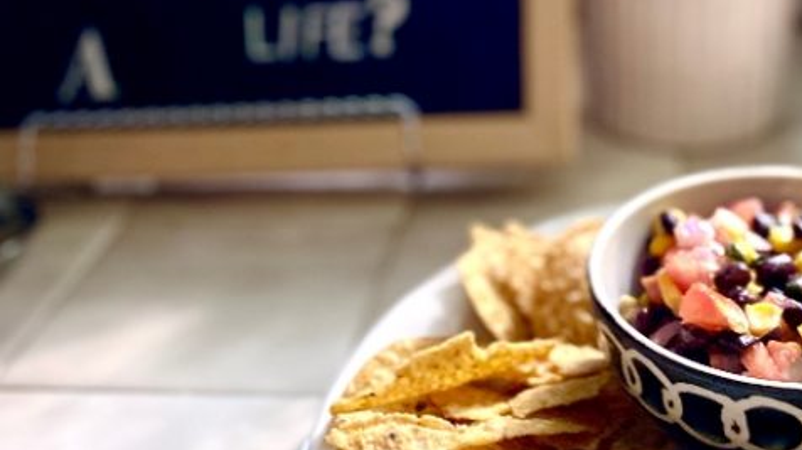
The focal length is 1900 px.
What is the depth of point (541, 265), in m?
0.711
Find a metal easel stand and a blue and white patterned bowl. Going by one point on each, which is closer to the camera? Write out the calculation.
Metal easel stand: pixel (223, 118), depth ≈ 83.8 cm
Blue and white patterned bowl: pixel (777, 405), depth ≈ 59.8 cm
Comparison: 59.8 < 83.8
Answer: blue and white patterned bowl
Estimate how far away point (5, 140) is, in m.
0.832
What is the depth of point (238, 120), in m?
0.839
